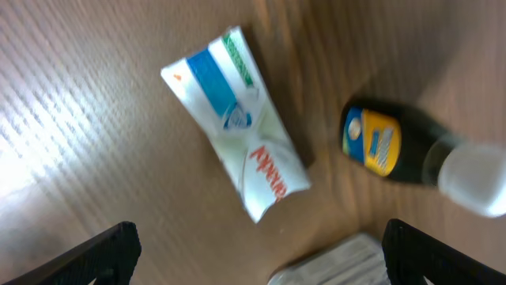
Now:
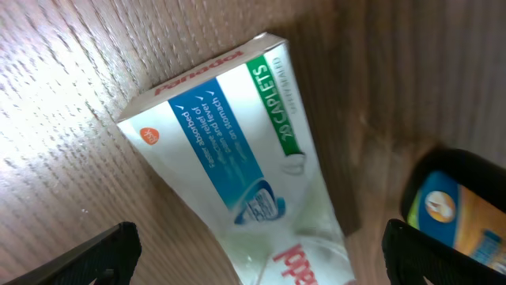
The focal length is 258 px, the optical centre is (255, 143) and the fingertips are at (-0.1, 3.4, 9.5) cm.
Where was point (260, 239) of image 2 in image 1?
[239, 141]
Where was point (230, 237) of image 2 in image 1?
[222, 139]
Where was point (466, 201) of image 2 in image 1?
[364, 117]
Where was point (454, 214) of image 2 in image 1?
[360, 130]
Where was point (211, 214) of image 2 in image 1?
[210, 123]
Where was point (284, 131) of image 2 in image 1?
[244, 74]
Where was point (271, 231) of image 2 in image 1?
[245, 135]
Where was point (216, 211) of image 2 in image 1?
[212, 121]
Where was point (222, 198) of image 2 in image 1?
[216, 112]
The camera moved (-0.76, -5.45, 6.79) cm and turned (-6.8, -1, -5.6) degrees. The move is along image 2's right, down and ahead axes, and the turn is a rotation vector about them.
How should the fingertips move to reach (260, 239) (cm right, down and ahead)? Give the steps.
Match in image 1: (239, 141)
Lens distortion: small
With the camera's turn undone = (239, 141) rotated by (6.8, 1, 5.6) degrees = (245, 109)
Parallax in y = 109 - 239 = -130 px
Pixels from centre = 109 - 143 = -34 px
Depth = (focal length · move down - pixels from centre · move ahead) / parallax = (258 · (-5.45) - (-34) · 6.79) / (-130) = (-1406.1 - (-230.86)) / (-130) = -1175.24 / (-130) = 9.0 cm
Right of the camera = (x - centre x) · depth / focal length = (260 - 255) · 9.0 / 258 = 0.2 cm
Down from the camera = (y - centre y) · depth / focal length = (239 - 143) · 9.0 / 258 = 3.3 cm
From the fingertips = (right, down, depth) - fingertips = (0.2, 3.3, 9.0) - (-0.1, 3.4, 9.5) = (0.3, -0.1, -0.5) cm
Would the fingertips close on that exact spot? yes
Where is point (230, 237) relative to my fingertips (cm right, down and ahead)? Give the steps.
Match in image 1: (222, 139)
Lens distortion: small
With the camera's turn undone = (222, 139) rotated by (6.8, 1, 5.6) degrees = (228, 105)
Parallax in y = 105 - 237 = -132 px
Pixels from centre = 105 - 143 = -38 px
Depth = (focal length · move down - pixels from centre · move ahead) / parallax = (258 · (-5.45) - (-38) · 6.79) / (-132) = (-1406.1 - (-258.02)) / (-132) = -1148.08 / (-132) = 8.7 cm
Right of the camera = (x - centre x) · depth / focal length = (230 - 255) · 8.7 / 258 = -0.8 cm
Down from the camera = (y - centre y) · depth / focal length = (237 - 143) · 8.7 / 258 = 3.2 cm
From the fingertips = (right, down, depth) - fingertips = (-0.8, 3.2, 8.7) - (-0.1, 3.4, 9.5) = (-0.7, -0.2, -0.8) cm
Would the fingertips close on that exact spot? yes
